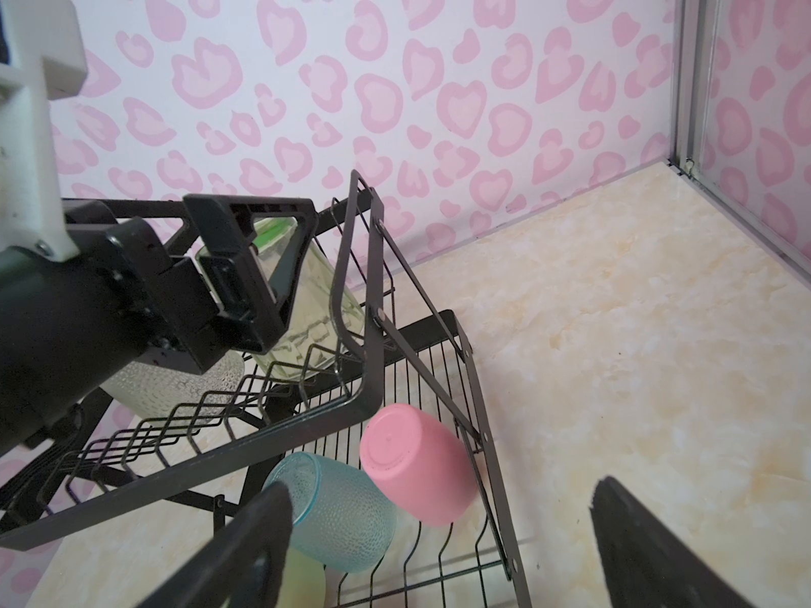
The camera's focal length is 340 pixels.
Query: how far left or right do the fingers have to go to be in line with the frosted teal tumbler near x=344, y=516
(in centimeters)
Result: 8 cm to the left
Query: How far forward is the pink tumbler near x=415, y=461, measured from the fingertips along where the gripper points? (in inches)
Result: approx. 5 in
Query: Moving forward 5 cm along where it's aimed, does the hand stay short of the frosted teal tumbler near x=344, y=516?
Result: yes
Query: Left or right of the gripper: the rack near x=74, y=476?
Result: left
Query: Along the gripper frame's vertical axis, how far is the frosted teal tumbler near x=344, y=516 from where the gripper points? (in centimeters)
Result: 19 cm down
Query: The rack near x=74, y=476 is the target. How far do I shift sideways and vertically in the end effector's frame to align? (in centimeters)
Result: 26 cm to the left, 12 cm down
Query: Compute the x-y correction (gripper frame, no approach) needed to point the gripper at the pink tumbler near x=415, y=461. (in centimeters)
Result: 1 cm to the left, 13 cm down
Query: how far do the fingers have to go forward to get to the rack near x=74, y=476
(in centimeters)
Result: approx. 11 cm
